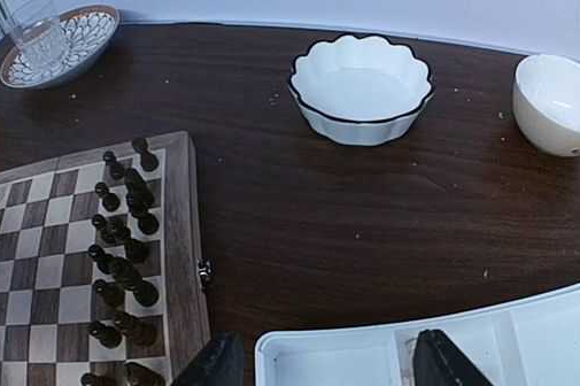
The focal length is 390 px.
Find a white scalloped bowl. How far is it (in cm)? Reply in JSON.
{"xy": [361, 90], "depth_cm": 40.6}
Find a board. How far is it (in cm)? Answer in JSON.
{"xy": [26, 302], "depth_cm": 23.0}
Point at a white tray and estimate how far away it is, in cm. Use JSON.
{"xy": [567, 353], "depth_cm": 21.9}
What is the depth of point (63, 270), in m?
0.252
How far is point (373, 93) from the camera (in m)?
0.403
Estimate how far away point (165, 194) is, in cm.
30.4
